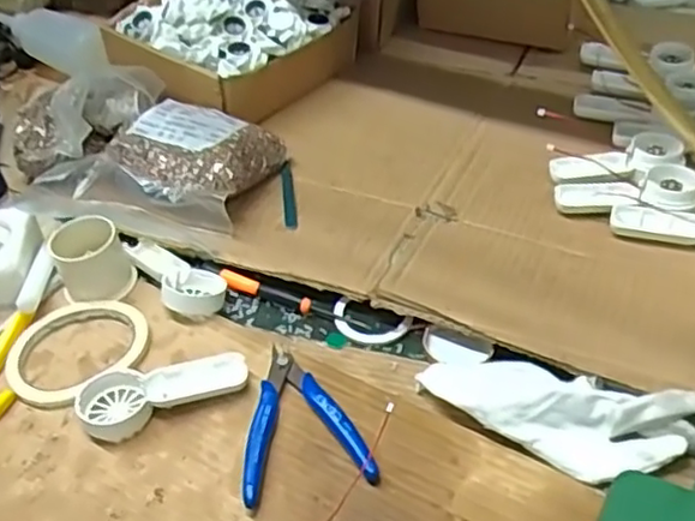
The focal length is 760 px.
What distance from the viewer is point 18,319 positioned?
560 mm

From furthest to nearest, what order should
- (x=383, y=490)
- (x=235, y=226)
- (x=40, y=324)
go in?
(x=235, y=226) → (x=40, y=324) → (x=383, y=490)

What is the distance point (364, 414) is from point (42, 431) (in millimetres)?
215

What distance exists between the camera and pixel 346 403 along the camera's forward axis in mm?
495

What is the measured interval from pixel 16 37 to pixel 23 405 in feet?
1.651

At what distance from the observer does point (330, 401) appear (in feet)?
1.623

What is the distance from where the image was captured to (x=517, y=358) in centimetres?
50.9

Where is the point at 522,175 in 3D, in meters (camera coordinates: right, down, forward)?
(0.153, -0.074, 0.671)

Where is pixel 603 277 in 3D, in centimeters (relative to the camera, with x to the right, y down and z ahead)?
(18.6, 1.3, 56.0)

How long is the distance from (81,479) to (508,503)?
26.2cm

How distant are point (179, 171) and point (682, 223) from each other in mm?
400

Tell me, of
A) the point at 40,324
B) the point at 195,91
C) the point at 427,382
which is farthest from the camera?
the point at 195,91

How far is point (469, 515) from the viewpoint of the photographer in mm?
435

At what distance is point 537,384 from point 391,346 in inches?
4.16

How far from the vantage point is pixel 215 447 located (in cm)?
47.9

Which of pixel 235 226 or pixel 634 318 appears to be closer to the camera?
pixel 634 318

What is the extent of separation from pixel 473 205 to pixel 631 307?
0.159 metres

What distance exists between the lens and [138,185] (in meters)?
0.617

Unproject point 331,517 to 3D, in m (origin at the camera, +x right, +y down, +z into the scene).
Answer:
(-0.009, 0.147, 0.434)

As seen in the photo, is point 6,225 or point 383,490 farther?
point 6,225

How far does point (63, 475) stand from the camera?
1.549 ft

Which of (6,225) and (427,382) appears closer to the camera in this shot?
(427,382)

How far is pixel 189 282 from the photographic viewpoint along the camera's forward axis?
582 mm
